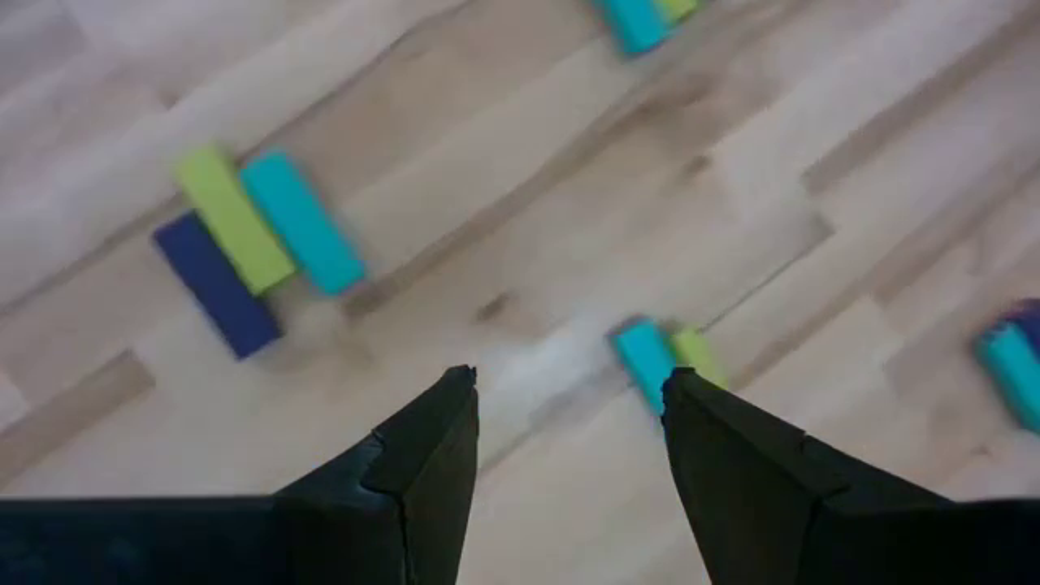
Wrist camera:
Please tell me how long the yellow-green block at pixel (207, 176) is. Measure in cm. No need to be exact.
It's about 8 cm long.
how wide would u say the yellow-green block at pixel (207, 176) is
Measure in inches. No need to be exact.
Probably around 1 in.
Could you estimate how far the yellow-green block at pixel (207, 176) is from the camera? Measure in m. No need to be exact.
Approximately 0.26 m.
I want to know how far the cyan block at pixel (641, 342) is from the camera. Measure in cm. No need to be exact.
Depth: 29 cm.
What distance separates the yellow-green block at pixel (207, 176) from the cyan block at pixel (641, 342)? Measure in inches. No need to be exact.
Approximately 9 in.
